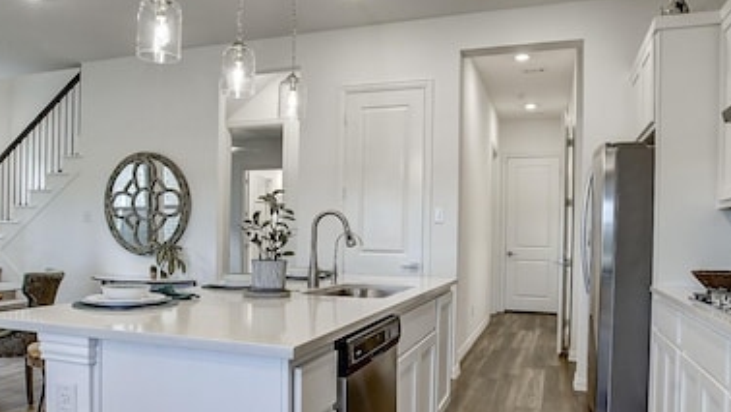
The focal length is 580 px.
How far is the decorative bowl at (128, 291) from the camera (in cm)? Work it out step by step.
Edges: (101, 291), (149, 291)
True size ≈ 17.4 cm
Size in the image = 149 − 101 = 48 px
Depth = focal length × true size ÷ size in the image = 580 × 17.4 ÷ 48 = 210.2 cm
